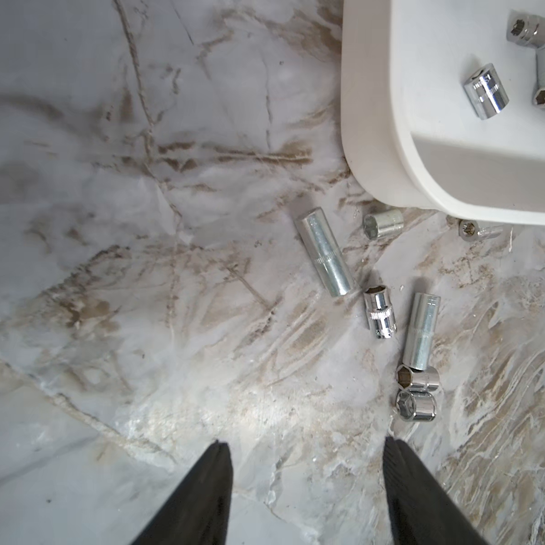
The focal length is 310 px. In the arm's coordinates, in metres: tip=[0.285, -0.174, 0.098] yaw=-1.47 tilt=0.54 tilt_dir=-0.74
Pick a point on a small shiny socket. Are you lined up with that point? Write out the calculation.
Small shiny socket: at (324, 252)
Going straight down, the gripper lands at: (247, 361)
Offset right in the picture ~ 0.040 m
Offset up in the picture ~ 0.057 m
Picture right, in the arm's axes = (cos(yaw), sin(yaw)) = (cos(-1.47), sin(-1.47)) = (0.101, -0.995)
Picture up, in the arm's axes = (-sin(yaw), cos(yaw)) = (0.995, 0.101)
Move = offset right * picture right + offset up * picture up = 0.040 * (0.101, -0.995) + 0.057 * (0.995, 0.101) = (0.061, -0.034) m
Target = tip + move = (0.285, -0.174) + (0.061, -0.034) = (0.346, -0.208) m
Length of the move = sqrt(0.061**2 + (-0.034)**2) = 0.070 m
Lined up (within 0.02 m)? 0.070 >= 0.02, so no
